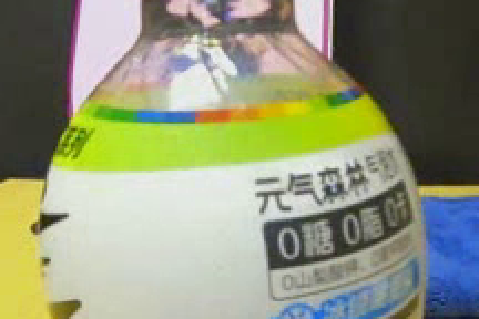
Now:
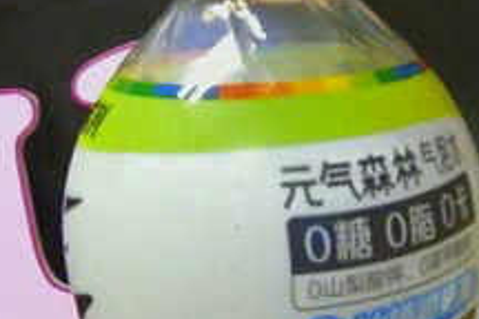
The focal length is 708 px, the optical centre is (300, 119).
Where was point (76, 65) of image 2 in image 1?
out of view
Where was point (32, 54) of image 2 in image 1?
out of view
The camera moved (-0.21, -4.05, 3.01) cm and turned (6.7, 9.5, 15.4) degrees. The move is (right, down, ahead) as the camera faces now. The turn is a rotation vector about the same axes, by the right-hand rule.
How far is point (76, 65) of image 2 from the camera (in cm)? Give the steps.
Match in image 1: out of view, so can't triangulate
Depth by eye ≈ 56.2 cm
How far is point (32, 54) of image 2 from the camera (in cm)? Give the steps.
Match in image 1: out of view, so can't triangulate
Depth by eye ≈ 55.9 cm
